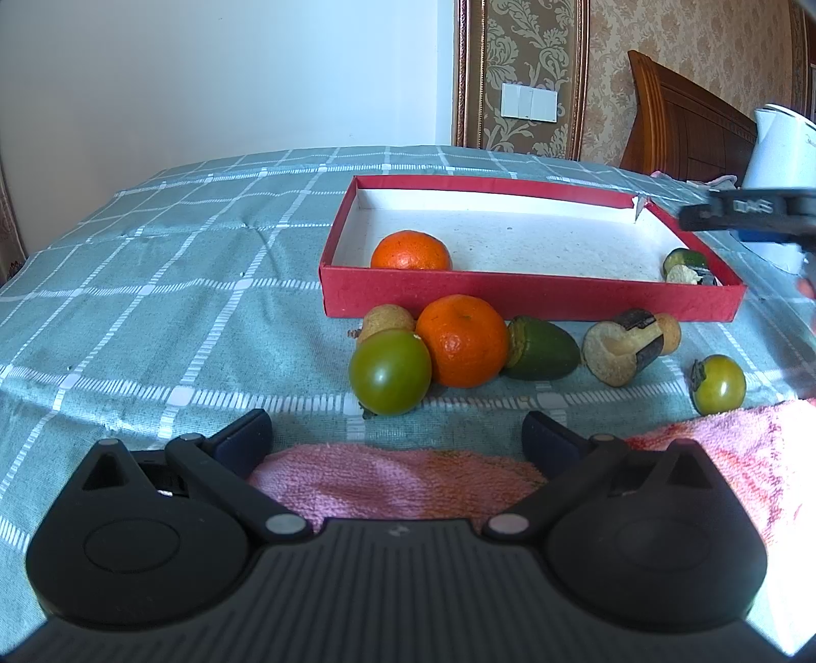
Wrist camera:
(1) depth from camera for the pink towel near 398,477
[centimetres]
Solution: about 11.8 cm
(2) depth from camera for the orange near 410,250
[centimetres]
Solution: about 20.2 cm
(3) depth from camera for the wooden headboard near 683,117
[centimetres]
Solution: about 88.4 cm
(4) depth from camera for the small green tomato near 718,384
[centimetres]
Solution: about 13.9 cm
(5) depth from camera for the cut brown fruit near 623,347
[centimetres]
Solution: about 16.1 cm
